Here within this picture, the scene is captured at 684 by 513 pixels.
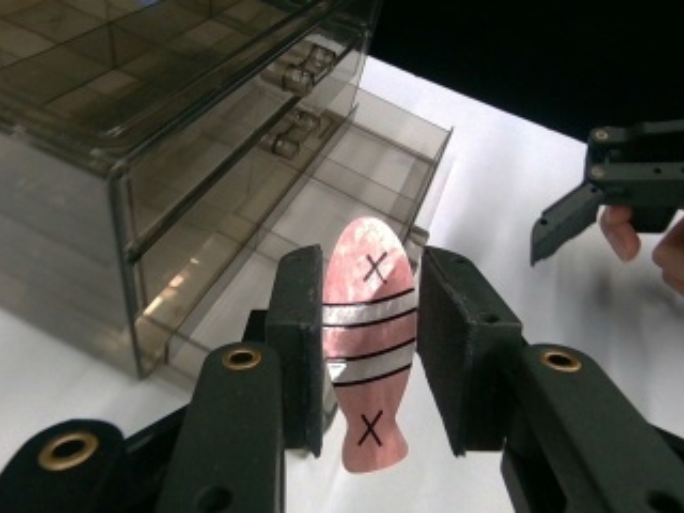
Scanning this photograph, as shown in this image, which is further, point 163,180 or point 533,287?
point 533,287

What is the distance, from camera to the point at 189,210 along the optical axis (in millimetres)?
154

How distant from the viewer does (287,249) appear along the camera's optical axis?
0.791 feet

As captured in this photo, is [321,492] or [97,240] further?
[321,492]

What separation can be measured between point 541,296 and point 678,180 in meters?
0.094

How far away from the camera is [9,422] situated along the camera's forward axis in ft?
0.515

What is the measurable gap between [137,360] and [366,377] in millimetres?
102

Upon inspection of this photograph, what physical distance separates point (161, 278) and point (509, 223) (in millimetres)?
229

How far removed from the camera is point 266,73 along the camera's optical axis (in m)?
0.166

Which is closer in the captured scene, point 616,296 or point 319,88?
point 319,88

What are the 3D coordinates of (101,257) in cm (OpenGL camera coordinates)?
(-6.6, 0.0, -12.6)

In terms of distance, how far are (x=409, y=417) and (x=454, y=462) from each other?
0.97 inches

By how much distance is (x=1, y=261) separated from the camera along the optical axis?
153 mm

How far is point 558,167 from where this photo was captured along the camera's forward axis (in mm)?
368

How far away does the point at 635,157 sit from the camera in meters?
0.213

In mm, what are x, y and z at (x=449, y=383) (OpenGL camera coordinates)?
(19, -23, -83)

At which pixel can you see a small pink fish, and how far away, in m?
[366, 345], 0.099 m

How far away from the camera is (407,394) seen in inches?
8.11
